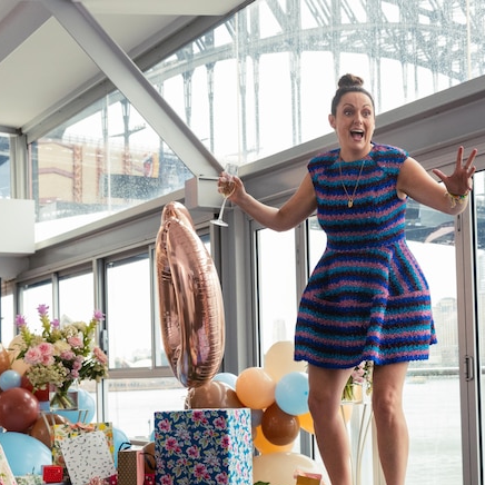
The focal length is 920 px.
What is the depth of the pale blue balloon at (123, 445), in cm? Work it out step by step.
Edge pixels: (114, 427), (116, 464)
Actual size ~ 19.4 cm
Apparent size = sqrt((116 - 114)**2 + (464 - 427)**2) = 37 px
Distance from the camera = focal length * actual size / apparent size = 920 * 19.4 / 37 = 482.4 cm
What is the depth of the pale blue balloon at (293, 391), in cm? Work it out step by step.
Edge pixels: (295, 371), (295, 416)
Actual size ~ 20.8 cm
Apparent size = 416 - 371 = 45 px
Distance from the camera = focal length * actual size / apparent size = 920 * 20.8 / 45 = 425.2 cm
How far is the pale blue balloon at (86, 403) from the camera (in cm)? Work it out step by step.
Edge pixels: (83, 389), (86, 423)
Actual size ~ 20.0 cm
Apparent size = sqrt((86 - 83)**2 + (423 - 389)**2) = 34 px
Distance from the camera = focal length * actual size / apparent size = 920 * 20.0 / 34 = 541.2 cm
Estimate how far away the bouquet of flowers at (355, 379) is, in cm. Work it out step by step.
Edge pixels: (369, 361), (351, 401)
Actual size ~ 19.1 cm
Apparent size = sqrt((369 - 351)**2 + (401 - 361)**2) = 44 px
Distance from the camera = focal length * actual size / apparent size = 920 * 19.1 / 44 = 399.4 cm
